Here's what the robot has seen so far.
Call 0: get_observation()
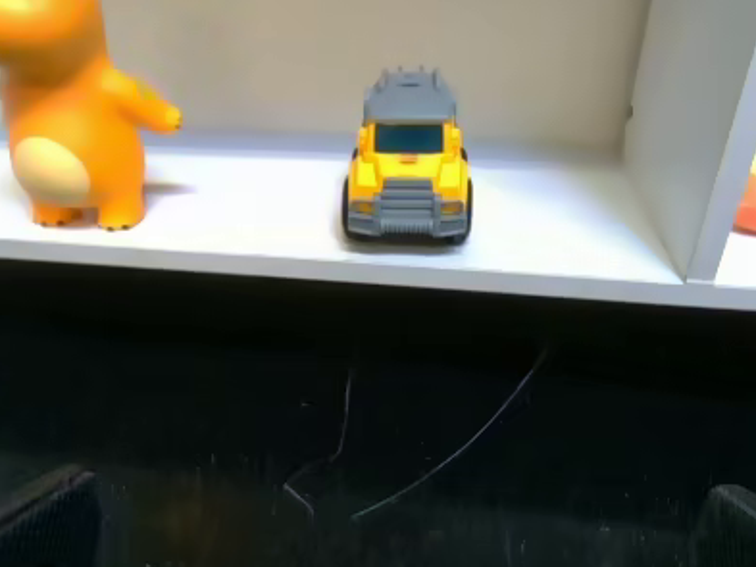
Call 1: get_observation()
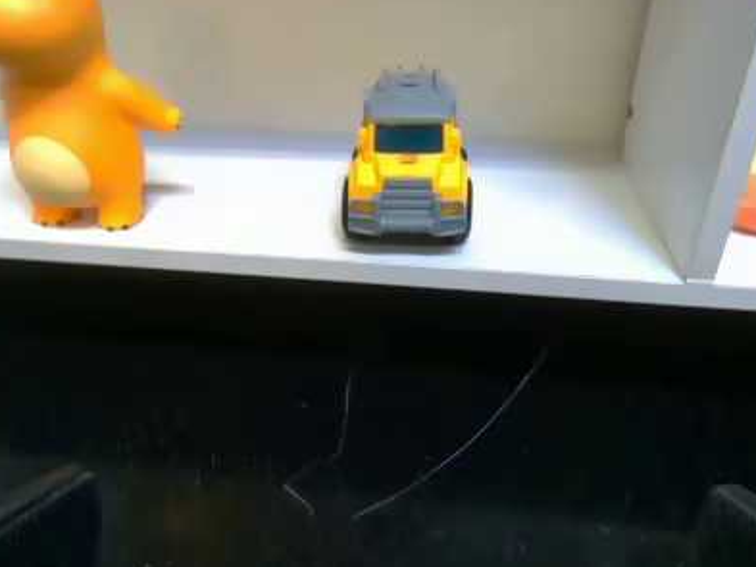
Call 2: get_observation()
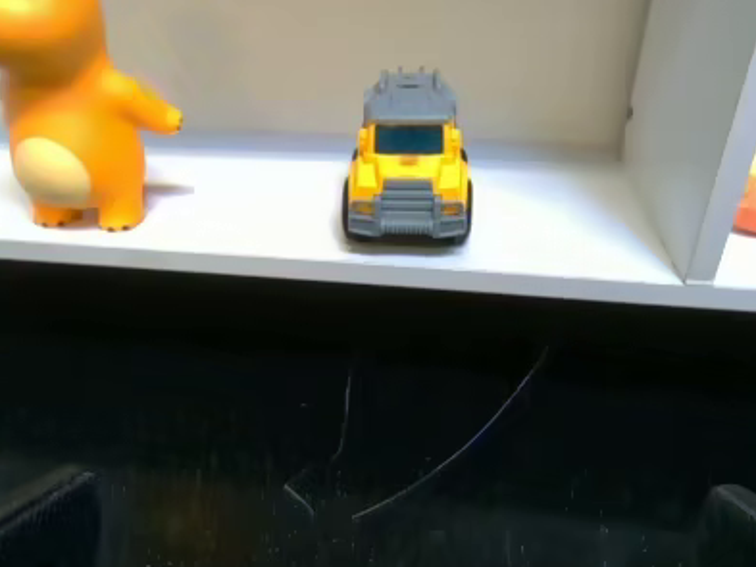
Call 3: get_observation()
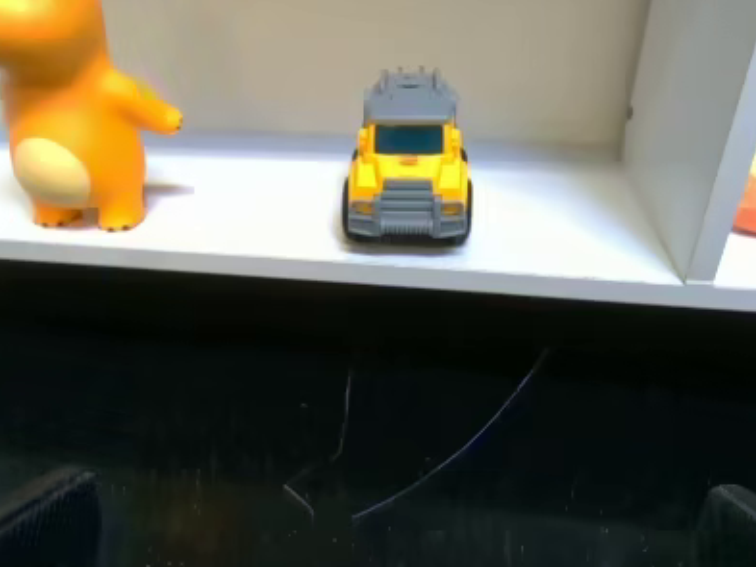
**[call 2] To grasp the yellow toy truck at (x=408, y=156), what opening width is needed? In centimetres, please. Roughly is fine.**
5

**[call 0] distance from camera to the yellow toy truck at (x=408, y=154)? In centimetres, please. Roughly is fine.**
29

